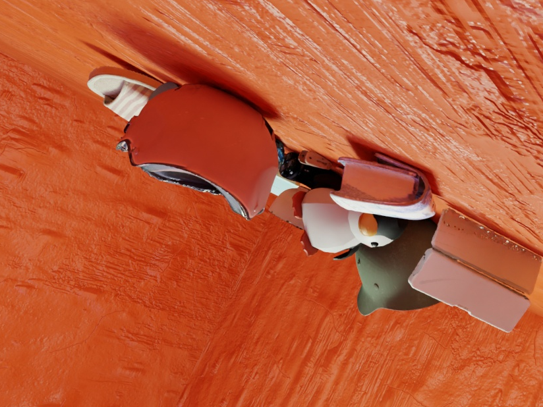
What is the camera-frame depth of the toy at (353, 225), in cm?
104.5
